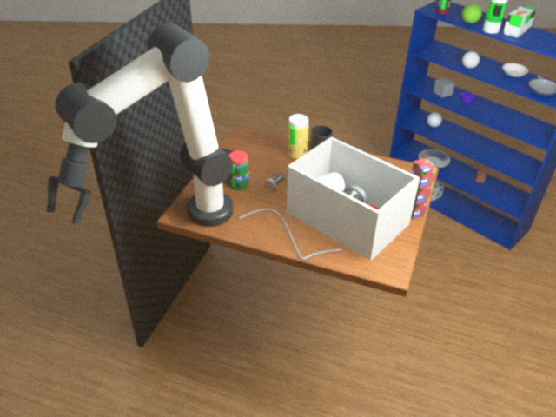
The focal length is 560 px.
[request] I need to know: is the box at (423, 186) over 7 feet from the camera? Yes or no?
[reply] no
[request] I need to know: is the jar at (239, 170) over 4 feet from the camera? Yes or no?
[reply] yes
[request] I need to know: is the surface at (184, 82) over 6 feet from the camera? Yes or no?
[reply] no
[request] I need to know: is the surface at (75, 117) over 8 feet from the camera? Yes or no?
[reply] no
